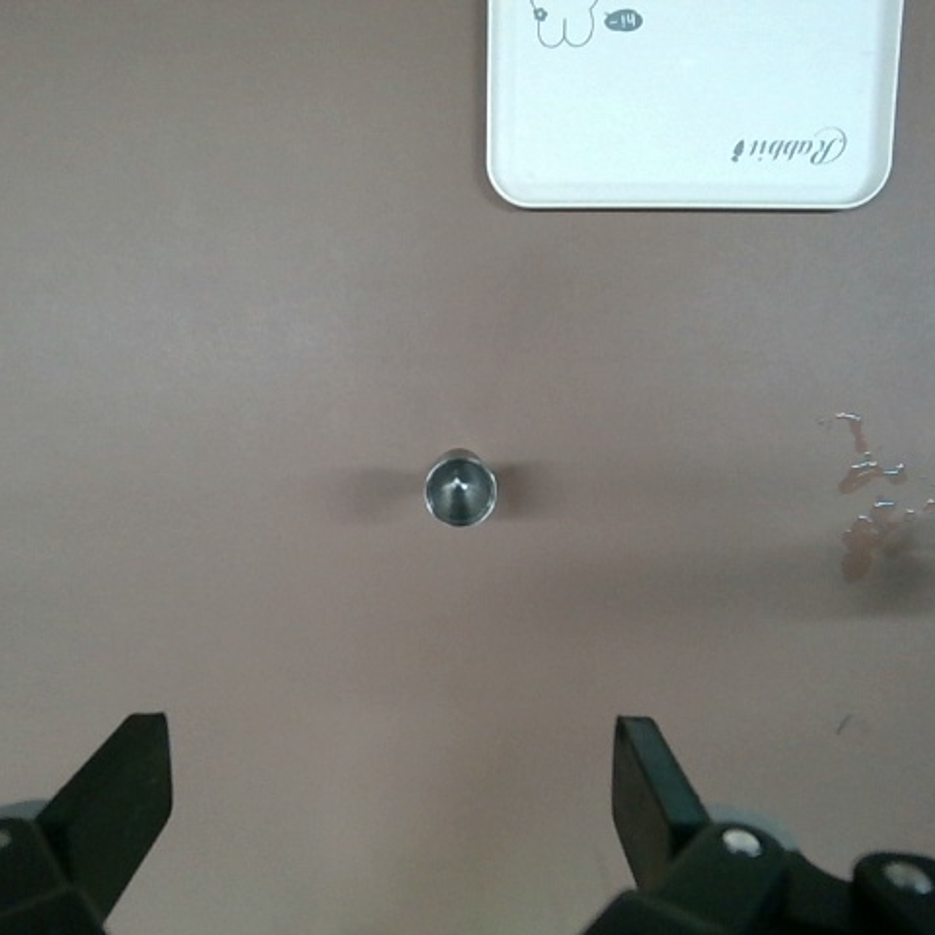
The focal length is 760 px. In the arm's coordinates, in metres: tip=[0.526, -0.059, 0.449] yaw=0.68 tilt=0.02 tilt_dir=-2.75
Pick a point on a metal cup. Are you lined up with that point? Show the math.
Metal cup: pixel (460, 487)
Spot straight below the gripper: (440, 507)
Gap right in the picture ≈ 0.017 m
Gap up in the picture ≈ 0.022 m
Picture right, in the arm's axes = (cos(yaw), sin(yaw)) = (cos(0.68), sin(0.68)) = (0.778, 0.629)
Picture up, in the arm's axes = (-sin(yaw), cos(yaw)) = (-0.629, 0.778)
Move = gap right · picture right + gap up · picture up = 0.017 · (0.778, 0.629) + 0.022 · (-0.629, 0.778) = (-0.001, 0.028) m
New position = tip + move = (0.526, -0.059) + (-0.001, 0.028) = (0.525, -0.031) m
Distance to move = √((-0.001)² + 0.028²) = 0.028 m
Lined up (within 0.02 m)? 0.028 ≥ 0.02, so no
